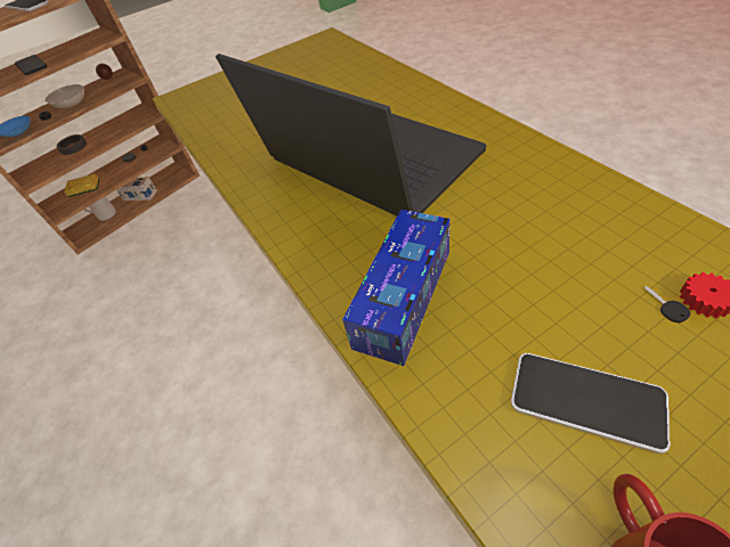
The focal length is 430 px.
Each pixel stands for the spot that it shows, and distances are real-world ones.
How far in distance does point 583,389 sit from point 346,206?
0.420 m

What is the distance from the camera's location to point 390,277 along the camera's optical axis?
0.499m

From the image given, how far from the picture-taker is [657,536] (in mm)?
352

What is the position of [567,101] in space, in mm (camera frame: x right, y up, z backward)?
(938, 795, -1999)

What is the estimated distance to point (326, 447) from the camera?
1.126 meters

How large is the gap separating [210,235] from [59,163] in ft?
1.932

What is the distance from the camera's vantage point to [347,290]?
58.2 centimetres

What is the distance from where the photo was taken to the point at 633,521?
1.165 feet

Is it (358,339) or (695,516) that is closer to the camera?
(695,516)

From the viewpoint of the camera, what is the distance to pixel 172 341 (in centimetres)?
140.8

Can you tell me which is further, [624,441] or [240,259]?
[240,259]

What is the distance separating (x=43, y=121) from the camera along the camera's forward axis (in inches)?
59.24

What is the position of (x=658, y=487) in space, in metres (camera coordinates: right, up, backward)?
(0.266, -0.193, -0.390)

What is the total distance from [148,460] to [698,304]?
4.147 feet

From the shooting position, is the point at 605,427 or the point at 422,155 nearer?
the point at 605,427

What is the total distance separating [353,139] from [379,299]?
225mm

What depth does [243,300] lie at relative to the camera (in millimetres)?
1482

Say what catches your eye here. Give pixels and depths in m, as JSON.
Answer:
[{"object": "box", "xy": [398, 287], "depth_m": 0.488}, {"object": "key", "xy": [671, 308], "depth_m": 0.499}, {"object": "laptop", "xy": [350, 139], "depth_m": 0.572}, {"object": "gear", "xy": [707, 294], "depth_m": 0.488}]
